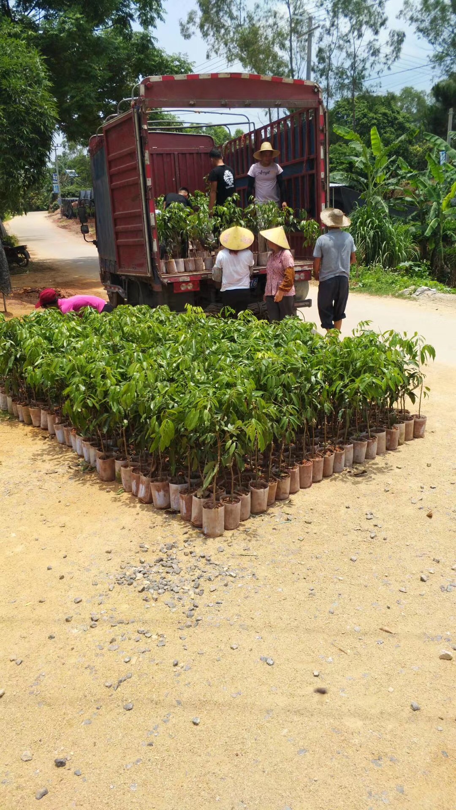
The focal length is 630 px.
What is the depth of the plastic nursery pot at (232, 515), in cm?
370.1
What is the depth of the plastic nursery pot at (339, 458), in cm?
448.0
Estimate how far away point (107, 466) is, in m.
4.410
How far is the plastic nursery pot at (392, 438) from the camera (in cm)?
482.8
